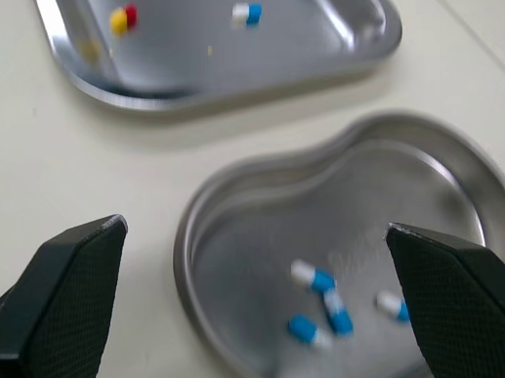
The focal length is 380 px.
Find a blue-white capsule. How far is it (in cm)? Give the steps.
Position in the image: (301, 326)
Endpoints: (290, 319), (329, 348)
Apparent size = sqrt((329 - 290)^2 + (348 - 319)^2) = 49 px
True size: about 2.0 cm
Distance from the camera = focal length * true size / apparent size = 380 * 2.0 / 49 = 15.5 cm
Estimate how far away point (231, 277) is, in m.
0.159
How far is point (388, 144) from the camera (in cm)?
20.8
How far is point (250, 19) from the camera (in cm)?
24.6
